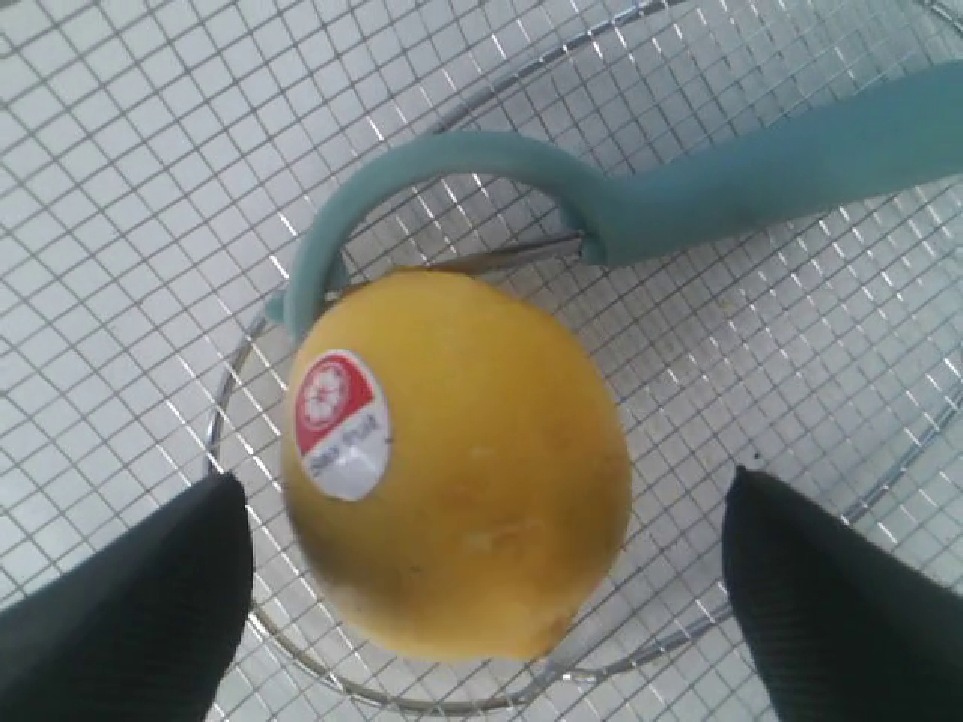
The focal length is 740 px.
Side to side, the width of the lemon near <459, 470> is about two inches.
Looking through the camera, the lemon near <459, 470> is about four inches away.
